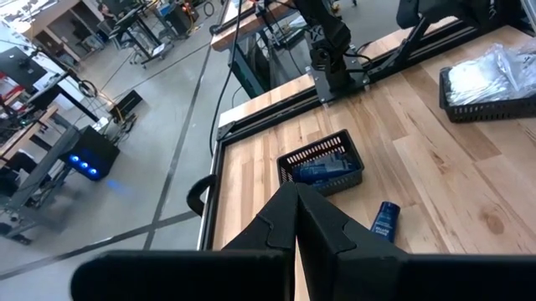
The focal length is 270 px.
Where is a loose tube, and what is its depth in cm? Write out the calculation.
Location: (385, 221)
Opposite edges: (376, 215), (396, 224)
Size in pixels = √((396 - 376)² + (224 - 215)²) = 22 px
Actual size ≈ 3.1 cm
Depth = focal length · actual size / size in pixels = 270 · 3.1 / 22 = 38.0 cm
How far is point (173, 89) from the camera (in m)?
4.320
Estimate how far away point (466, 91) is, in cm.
44.8
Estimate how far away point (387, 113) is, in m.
0.585
